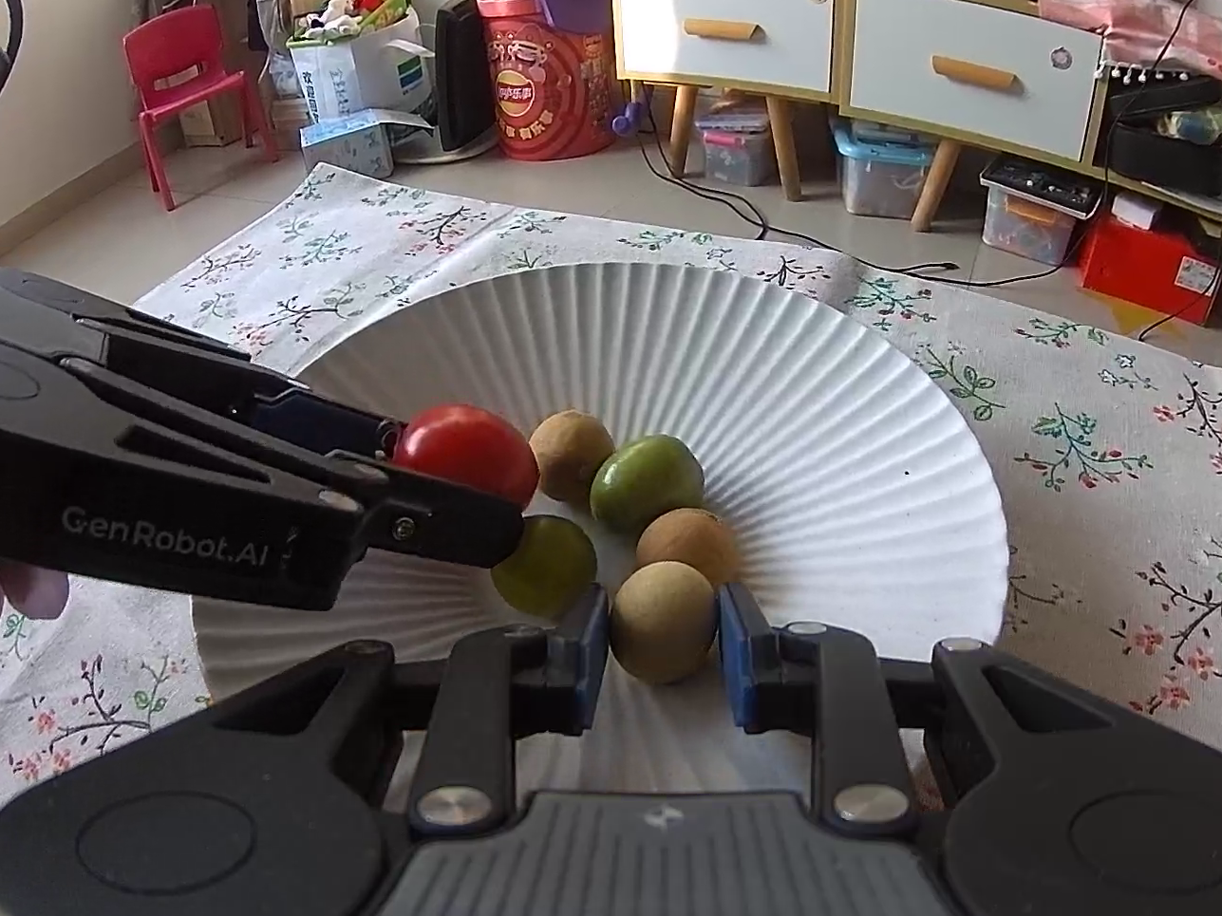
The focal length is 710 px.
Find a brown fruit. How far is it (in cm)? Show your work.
Location: (690, 534)
Endpoints: (645, 530), (740, 557)
Size in the image = sqrt((740 - 645)**2 + (557 - 530)**2) = 99 px
True size ~ 2.5 cm
Depth = focal length * true size / size in the image = 710 * 2.5 / 99 = 17.9 cm
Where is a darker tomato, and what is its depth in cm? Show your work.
Location: (463, 444)
Endpoints: (406, 426), (537, 470)
Size in the image = sqrt((537 - 406)**2 + (470 - 426)**2) = 138 px
True size ~ 3.7 cm
Depth = focal length * true size / size in the image = 710 * 3.7 / 138 = 19.0 cm
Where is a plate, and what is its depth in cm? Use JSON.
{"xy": [854, 487], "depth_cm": 19.1}
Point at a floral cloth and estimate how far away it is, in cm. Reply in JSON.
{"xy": [1217, 555], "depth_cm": 18.5}
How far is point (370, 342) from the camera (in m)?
0.22
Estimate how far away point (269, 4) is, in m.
1.27
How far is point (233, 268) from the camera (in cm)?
36.8
